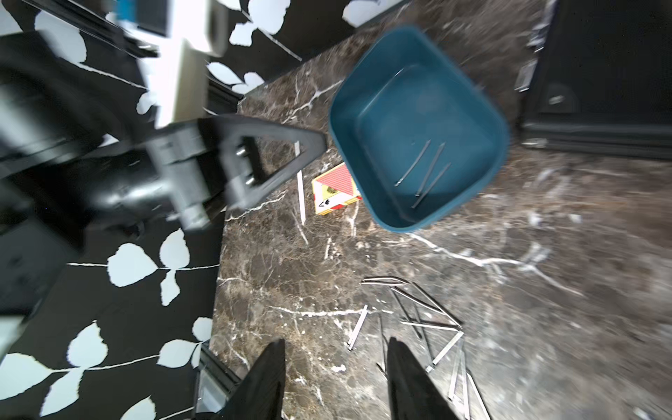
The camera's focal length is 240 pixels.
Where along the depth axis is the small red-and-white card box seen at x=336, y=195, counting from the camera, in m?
0.408
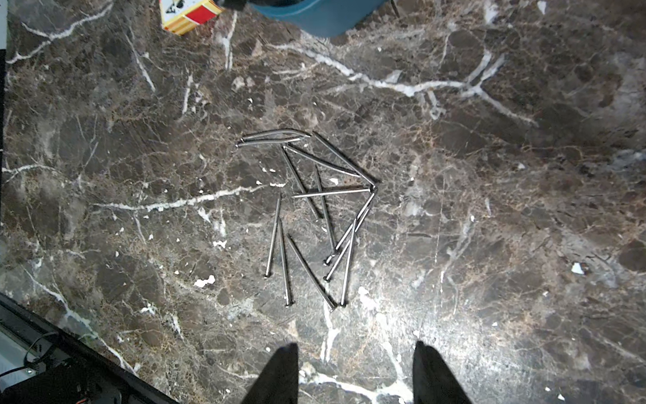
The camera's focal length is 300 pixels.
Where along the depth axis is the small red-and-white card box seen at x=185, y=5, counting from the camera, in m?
0.297
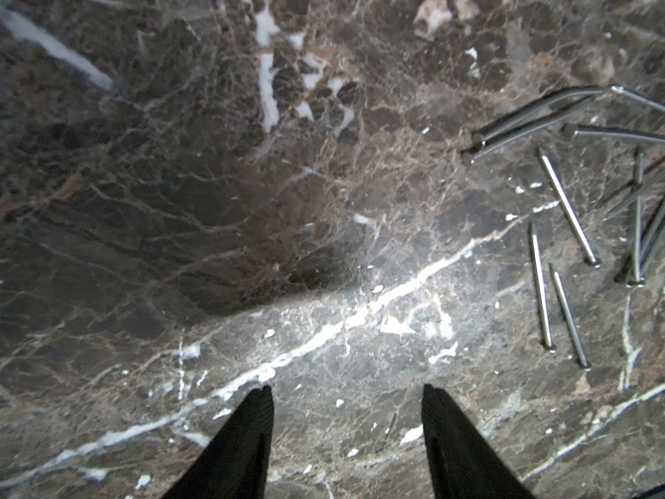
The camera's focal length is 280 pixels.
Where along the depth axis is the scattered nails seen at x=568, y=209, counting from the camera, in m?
0.138
